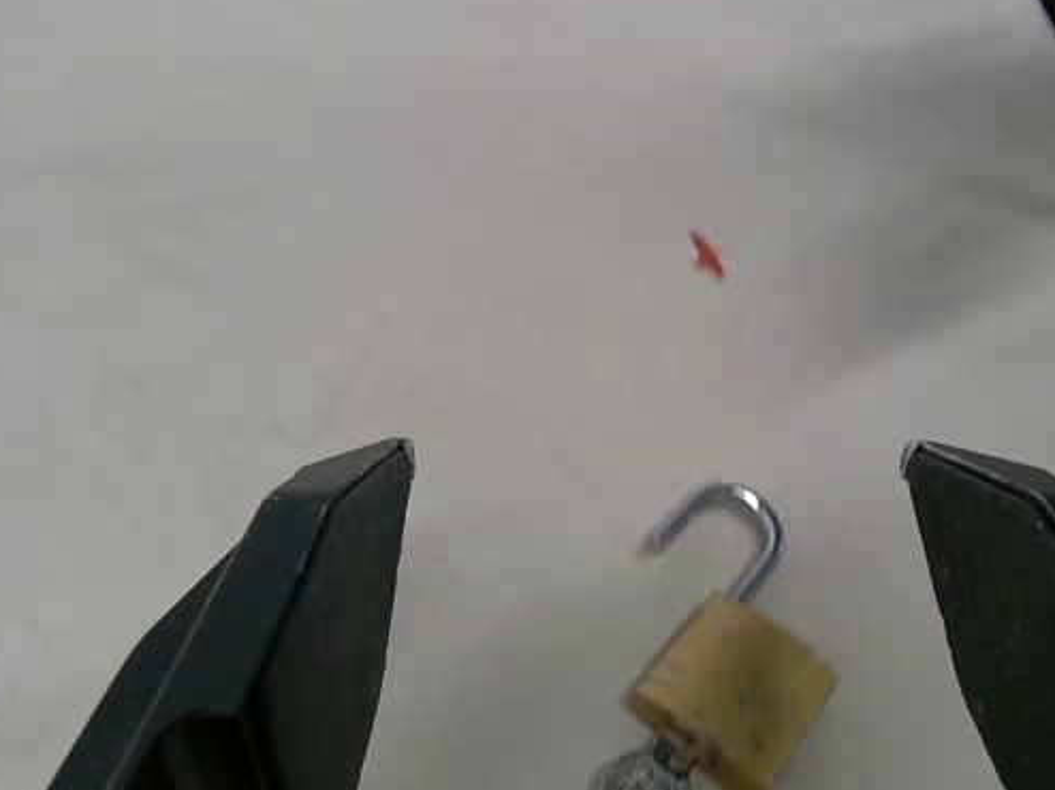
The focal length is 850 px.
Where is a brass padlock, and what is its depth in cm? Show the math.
Location: (729, 697)
Edge pixels: (659, 656), (832, 692)
Apparent span = sqrt((832 - 659)^2 + (692 - 656)^2) = 177 px
Physical span ≈ 2.7 cm
Depth = focal length * physical span / apparent span = 850 * 2.7 / 177 = 13.0 cm
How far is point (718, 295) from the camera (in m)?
0.180
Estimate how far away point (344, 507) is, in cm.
7.7
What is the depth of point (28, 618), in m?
0.111
